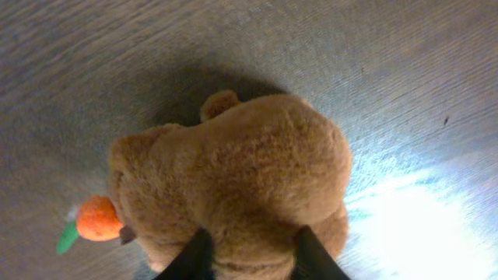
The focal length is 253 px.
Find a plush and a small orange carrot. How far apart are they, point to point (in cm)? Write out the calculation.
Plush: pixel (233, 179), depth: about 8.3 cm
Small orange carrot: pixel (97, 218), depth: about 11.3 cm
Difference across the image: about 6.7 cm
Depth difference = 11.3 - 8.3 = 3.0 cm
Total distance = sqrt(difference across the image^2 + depth difference^2) = sqrt(6.7^2 + 3.0^2) = 7.3 cm
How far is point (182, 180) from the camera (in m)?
0.090
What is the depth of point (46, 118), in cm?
14.5
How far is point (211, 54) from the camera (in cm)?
14.7
